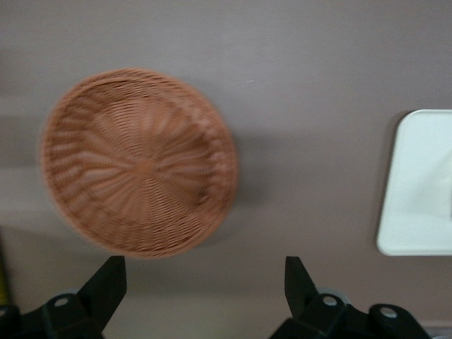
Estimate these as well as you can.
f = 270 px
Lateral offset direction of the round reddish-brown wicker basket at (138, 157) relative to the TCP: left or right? left
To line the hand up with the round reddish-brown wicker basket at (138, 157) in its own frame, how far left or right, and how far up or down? left 13.2 cm; up 3.1 cm
